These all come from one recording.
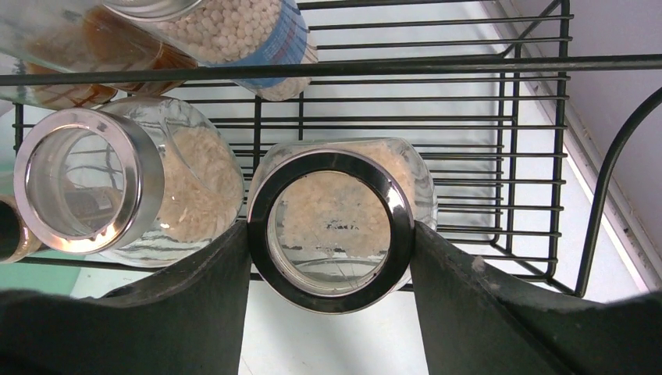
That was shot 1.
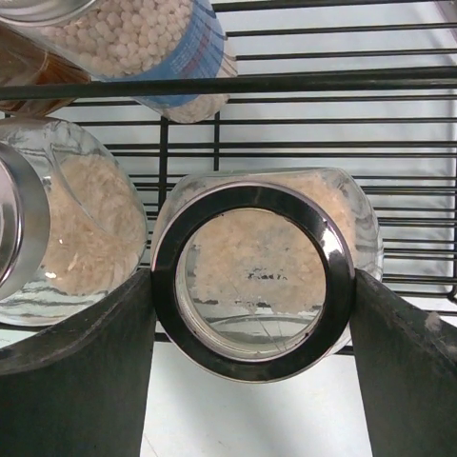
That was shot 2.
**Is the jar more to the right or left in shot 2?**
left

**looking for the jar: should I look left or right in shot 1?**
left

